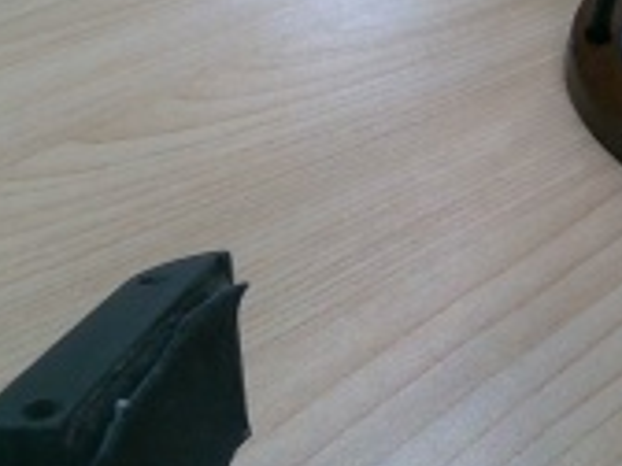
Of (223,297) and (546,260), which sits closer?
(223,297)

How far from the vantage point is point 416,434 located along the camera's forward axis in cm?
17.4

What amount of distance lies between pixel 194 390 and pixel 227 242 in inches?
4.87

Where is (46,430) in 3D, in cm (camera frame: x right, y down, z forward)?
(-2.0, 1.5, 6.6)

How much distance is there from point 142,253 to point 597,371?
0.114 metres

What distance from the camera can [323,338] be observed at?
18.9cm

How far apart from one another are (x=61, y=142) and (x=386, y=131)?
0.285 feet

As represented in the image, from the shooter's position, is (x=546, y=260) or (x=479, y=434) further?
(x=546, y=260)

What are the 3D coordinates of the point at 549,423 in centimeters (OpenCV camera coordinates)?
(5.3, 4.3, 17.3)

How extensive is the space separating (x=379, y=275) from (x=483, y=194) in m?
0.039

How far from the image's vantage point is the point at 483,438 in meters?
0.172

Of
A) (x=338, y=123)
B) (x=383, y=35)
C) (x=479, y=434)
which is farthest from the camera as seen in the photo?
(x=383, y=35)

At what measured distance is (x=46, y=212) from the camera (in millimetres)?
215

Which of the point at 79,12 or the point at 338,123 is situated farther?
the point at 79,12

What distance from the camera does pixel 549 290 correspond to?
0.194 metres

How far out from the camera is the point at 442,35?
0.254m

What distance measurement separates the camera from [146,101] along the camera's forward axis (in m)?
0.238

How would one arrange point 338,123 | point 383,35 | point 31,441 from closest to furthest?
point 31,441 < point 338,123 < point 383,35

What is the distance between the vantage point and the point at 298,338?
19.0 centimetres

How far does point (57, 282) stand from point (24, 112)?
59 millimetres

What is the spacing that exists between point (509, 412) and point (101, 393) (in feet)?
0.408

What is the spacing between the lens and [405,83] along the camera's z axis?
240 millimetres

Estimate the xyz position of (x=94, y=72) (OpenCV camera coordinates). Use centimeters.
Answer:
(-6.0, -4.6, 24.6)
